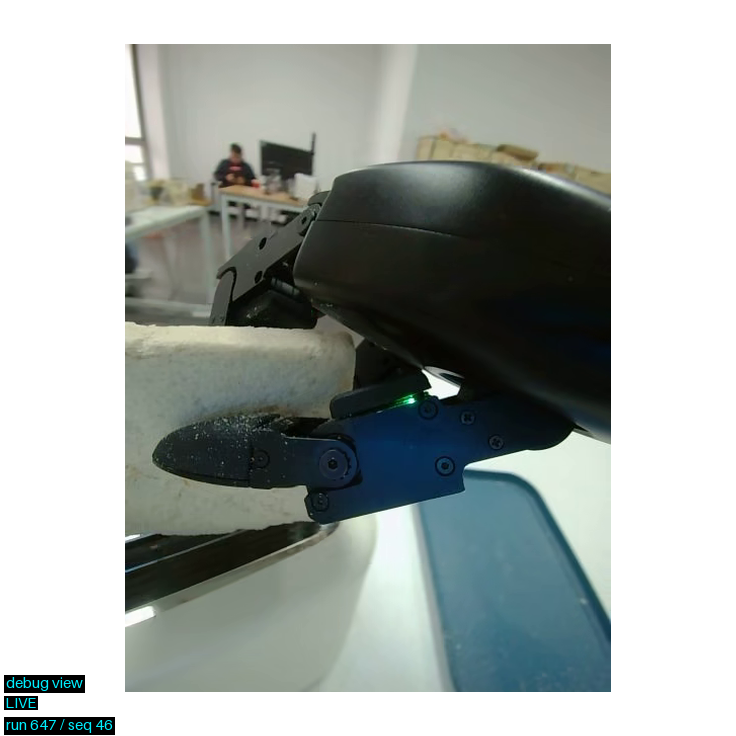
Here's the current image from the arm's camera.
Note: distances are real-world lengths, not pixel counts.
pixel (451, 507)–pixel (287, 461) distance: 35.4 centimeters
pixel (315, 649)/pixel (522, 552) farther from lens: Pixel (522, 552)
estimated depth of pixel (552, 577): 33.1 centimeters
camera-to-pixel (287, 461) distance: 7.7 centimeters
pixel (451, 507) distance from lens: 37.7 centimeters
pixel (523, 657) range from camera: 26.5 centimeters
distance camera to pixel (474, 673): 24.8 centimeters
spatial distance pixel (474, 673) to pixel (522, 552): 14.0 centimeters
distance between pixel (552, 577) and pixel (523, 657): 9.7 centimeters
